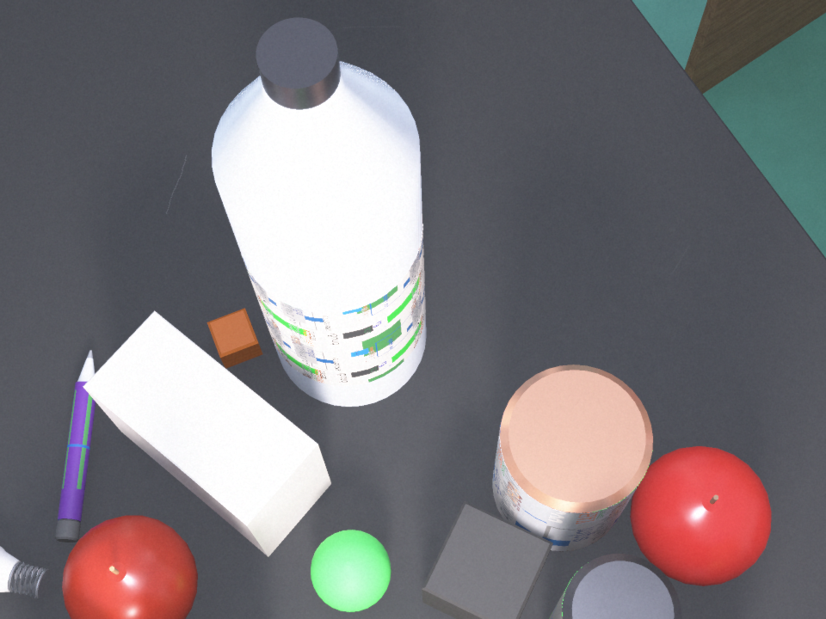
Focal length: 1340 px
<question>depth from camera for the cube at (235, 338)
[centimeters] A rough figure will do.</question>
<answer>76 cm</answer>
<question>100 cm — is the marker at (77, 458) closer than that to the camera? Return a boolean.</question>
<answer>True</answer>
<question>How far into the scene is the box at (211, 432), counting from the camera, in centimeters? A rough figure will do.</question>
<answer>67 cm</answer>
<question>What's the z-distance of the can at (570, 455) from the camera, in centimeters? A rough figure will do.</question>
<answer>64 cm</answer>
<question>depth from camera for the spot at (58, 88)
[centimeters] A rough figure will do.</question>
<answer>84 cm</answer>
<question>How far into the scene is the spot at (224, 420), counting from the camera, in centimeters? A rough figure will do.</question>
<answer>67 cm</answer>
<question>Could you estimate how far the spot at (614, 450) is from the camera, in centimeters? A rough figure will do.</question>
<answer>64 cm</answer>
